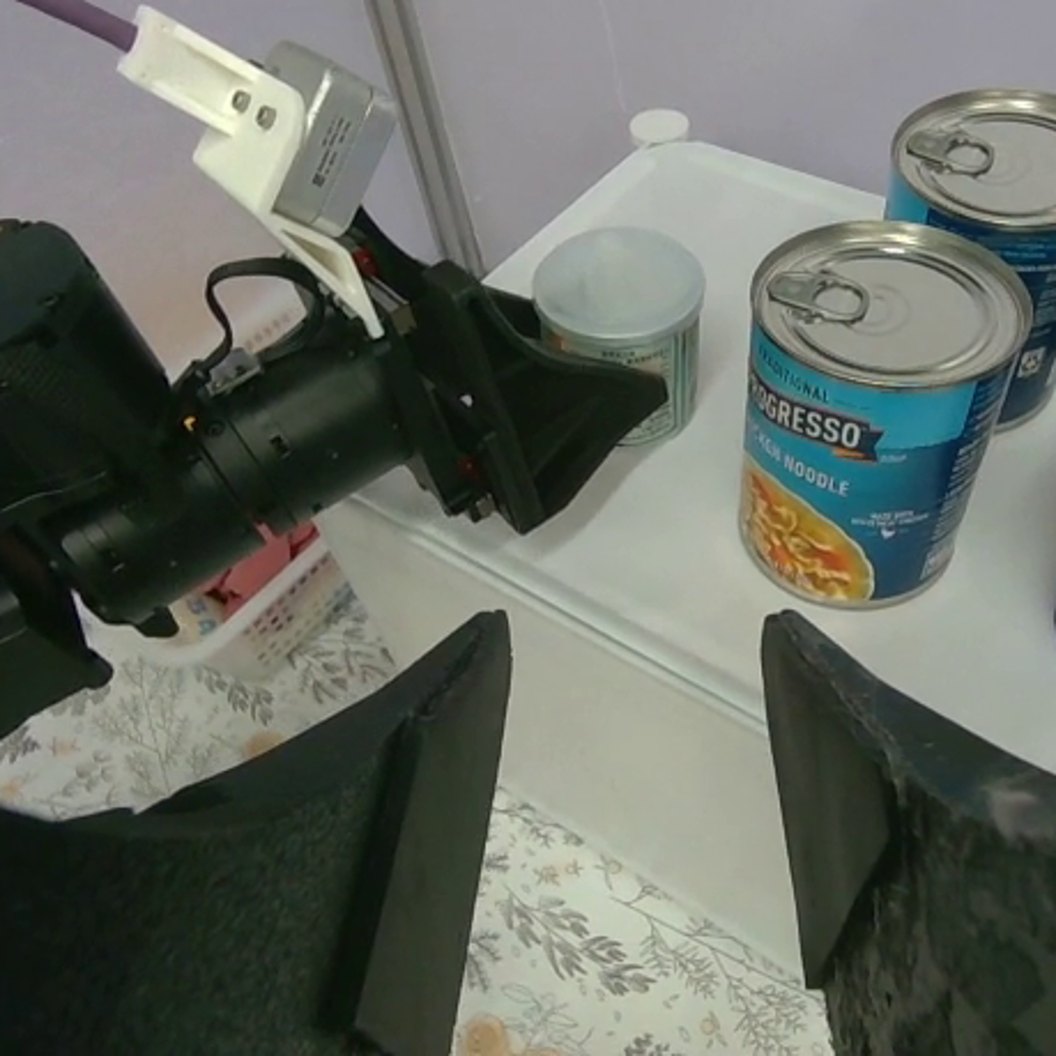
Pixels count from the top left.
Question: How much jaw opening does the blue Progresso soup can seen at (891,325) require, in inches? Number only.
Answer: 3.0

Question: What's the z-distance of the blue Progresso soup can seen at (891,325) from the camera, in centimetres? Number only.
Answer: 27.6

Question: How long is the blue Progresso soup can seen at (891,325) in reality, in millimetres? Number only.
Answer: 132

